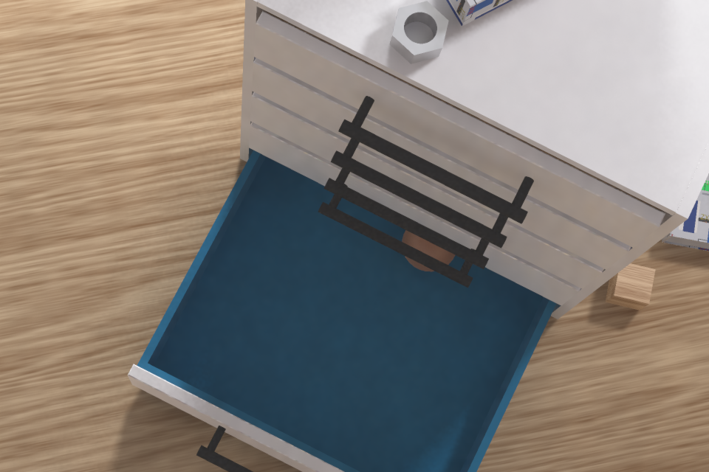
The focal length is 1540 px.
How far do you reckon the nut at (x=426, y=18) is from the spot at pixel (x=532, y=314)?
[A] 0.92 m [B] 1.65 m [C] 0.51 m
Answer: [C] 0.51 m
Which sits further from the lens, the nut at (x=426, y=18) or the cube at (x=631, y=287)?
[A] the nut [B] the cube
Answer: [B] the cube
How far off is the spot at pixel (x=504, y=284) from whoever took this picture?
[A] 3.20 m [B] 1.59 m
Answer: [B] 1.59 m
